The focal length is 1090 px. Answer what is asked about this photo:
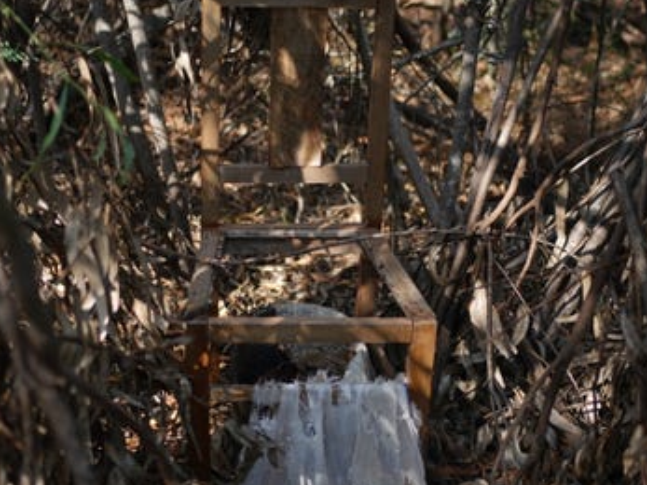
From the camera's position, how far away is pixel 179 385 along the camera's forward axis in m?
1.87

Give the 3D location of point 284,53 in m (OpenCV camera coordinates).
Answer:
(-0.09, -0.42, 2.41)

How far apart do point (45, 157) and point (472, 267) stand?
3.66 ft

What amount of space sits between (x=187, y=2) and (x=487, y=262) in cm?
96

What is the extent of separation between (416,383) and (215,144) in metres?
0.73

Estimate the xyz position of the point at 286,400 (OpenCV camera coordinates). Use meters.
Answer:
(-0.07, 0.31, 2.15)

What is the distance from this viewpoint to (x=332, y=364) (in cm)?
258

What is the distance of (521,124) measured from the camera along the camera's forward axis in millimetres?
3877

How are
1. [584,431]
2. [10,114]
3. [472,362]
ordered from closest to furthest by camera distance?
[10,114] → [584,431] → [472,362]

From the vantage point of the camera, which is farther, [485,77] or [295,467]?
[485,77]

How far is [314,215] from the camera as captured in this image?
12.1ft

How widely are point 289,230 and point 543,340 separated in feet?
2.06

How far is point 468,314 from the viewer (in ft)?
8.33

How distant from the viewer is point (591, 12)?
16.5 feet

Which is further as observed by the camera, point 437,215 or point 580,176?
point 580,176

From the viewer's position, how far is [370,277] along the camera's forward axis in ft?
8.58

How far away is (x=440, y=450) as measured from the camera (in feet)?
7.92

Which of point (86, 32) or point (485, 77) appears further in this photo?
point (485, 77)

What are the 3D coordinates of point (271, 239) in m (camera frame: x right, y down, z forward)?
(-0.12, -0.01, 2.58)

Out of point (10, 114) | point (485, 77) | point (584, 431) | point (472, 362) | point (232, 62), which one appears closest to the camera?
point (10, 114)

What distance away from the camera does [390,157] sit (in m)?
3.27

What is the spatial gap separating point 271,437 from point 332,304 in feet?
3.34

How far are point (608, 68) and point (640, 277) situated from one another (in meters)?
3.32
